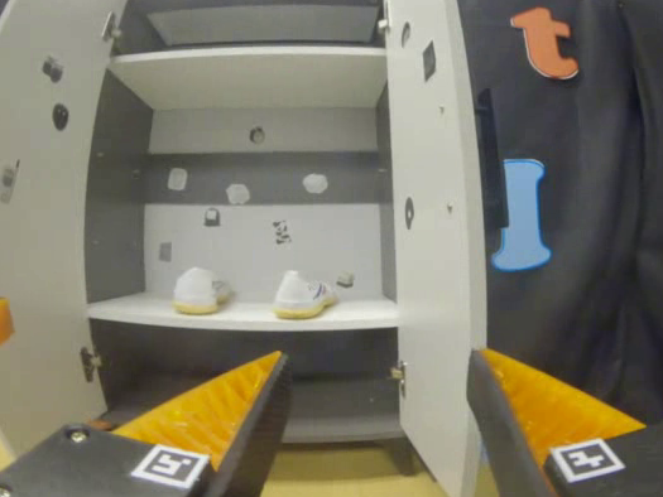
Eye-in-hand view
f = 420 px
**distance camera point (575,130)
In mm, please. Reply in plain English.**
Relative to the camera, point (575,130) sits at a depth of 894 mm.

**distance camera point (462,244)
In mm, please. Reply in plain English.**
Relative to the camera, point (462,244) sits at a depth of 302 mm.

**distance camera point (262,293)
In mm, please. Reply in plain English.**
Relative to the camera, point (262,293) sits at a depth of 819 mm.

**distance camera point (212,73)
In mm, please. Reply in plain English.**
Relative to the camera, point (212,73) sits at a depth of 624 mm.

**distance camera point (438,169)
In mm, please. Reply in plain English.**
Relative to the camera, point (438,169) sits at a depth of 349 mm.

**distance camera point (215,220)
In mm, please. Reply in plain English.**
Relative to the camera, point (215,220) sits at a depth of 814 mm.

